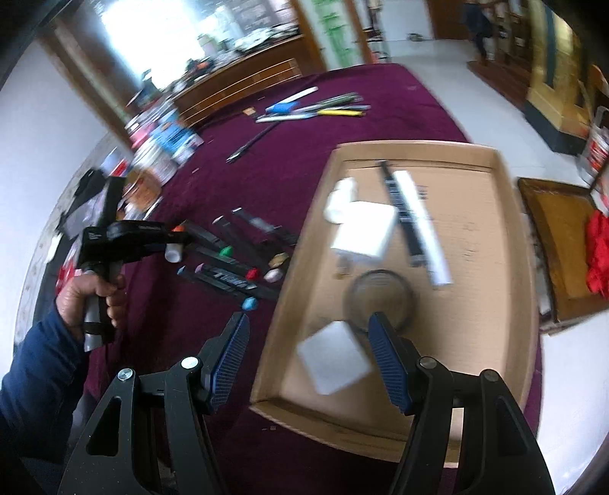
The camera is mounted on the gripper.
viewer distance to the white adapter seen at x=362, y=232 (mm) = 212
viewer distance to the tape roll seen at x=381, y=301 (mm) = 200
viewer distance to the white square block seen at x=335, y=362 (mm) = 170
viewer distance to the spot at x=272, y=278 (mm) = 250
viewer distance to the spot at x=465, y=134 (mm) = 267
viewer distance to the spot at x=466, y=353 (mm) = 148
